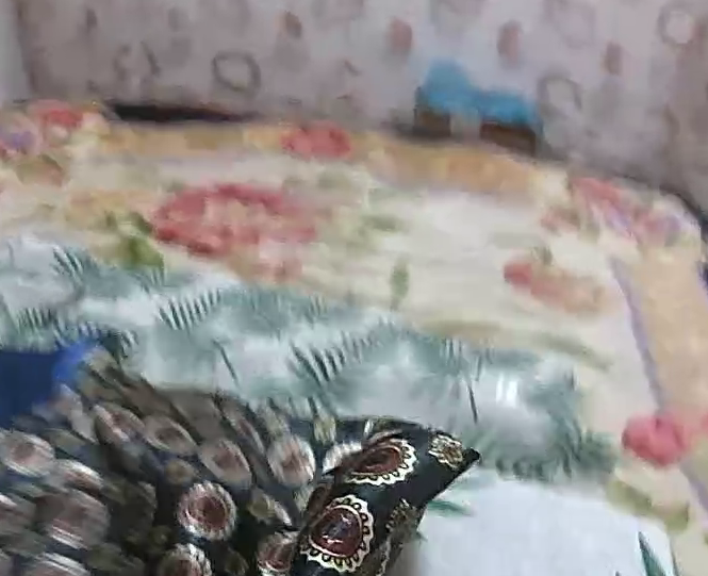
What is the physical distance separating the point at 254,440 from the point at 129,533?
4.5 cm

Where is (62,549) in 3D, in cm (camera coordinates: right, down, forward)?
(-7.8, 6.7, 15.2)

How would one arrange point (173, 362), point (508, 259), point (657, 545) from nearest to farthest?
point (657, 545) < point (173, 362) < point (508, 259)

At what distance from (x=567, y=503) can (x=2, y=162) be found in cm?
118.6

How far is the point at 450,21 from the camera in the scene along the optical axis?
170.0cm

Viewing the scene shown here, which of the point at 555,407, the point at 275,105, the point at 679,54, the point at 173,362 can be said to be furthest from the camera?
the point at 275,105

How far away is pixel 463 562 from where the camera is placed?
171mm

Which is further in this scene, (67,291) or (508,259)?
(508,259)

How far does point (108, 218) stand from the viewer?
931 mm

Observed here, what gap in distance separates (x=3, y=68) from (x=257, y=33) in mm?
885

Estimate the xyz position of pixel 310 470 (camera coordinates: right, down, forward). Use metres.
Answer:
(-0.012, 0.050, 0.175)

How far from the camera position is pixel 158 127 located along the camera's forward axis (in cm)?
124.6

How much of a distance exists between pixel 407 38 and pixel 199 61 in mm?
603

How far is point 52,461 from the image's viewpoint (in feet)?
0.574

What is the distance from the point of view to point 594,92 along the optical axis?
168.0 cm

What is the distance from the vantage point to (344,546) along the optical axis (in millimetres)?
123

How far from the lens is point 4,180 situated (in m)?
1.040

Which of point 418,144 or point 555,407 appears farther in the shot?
point 418,144

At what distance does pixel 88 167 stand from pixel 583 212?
0.855m

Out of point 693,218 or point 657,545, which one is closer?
point 657,545

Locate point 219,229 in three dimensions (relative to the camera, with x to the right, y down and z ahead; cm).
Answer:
(-18.4, -8.6, 90.9)

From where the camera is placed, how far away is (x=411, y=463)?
14.6 centimetres

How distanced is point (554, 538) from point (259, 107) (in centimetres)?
186.2
